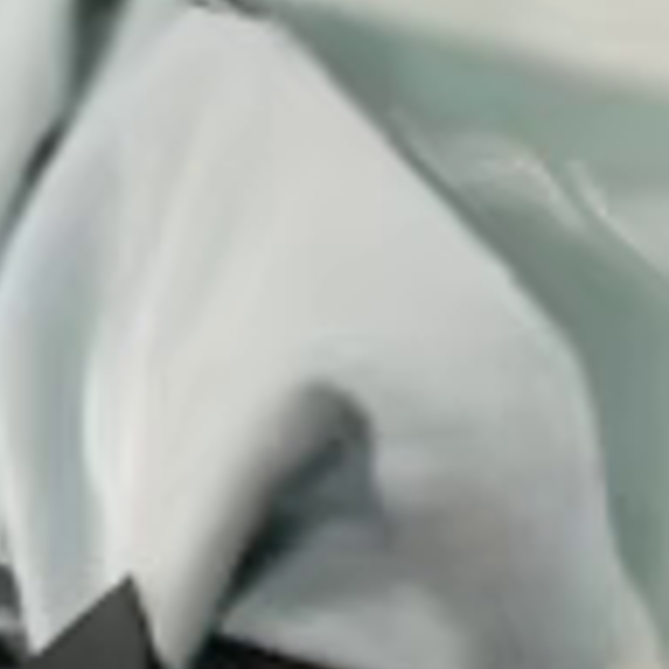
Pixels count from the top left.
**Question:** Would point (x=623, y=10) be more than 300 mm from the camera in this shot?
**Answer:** Nope

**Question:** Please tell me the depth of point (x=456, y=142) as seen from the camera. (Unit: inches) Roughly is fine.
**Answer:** 11

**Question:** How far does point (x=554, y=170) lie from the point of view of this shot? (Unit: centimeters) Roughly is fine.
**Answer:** 26

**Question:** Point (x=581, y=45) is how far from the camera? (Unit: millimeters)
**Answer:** 247

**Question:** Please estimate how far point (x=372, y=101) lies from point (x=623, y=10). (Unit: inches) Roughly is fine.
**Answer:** 2

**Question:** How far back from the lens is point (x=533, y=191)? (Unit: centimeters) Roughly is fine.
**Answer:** 27

